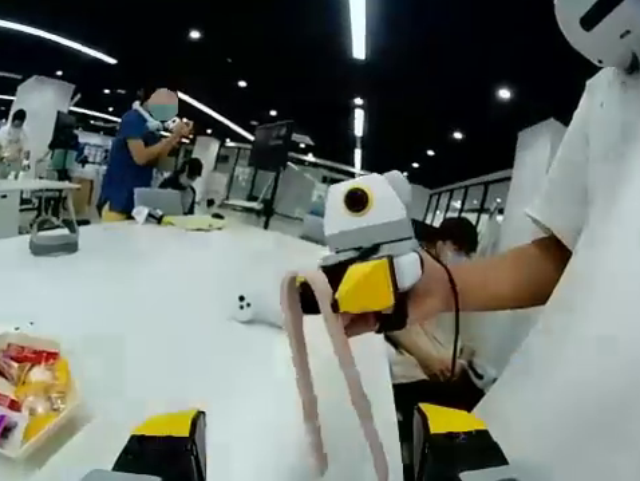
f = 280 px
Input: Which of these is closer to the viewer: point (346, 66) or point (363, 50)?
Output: point (363, 50)
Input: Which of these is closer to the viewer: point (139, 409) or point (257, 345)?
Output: point (139, 409)
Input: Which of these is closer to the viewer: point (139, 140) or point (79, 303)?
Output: point (79, 303)
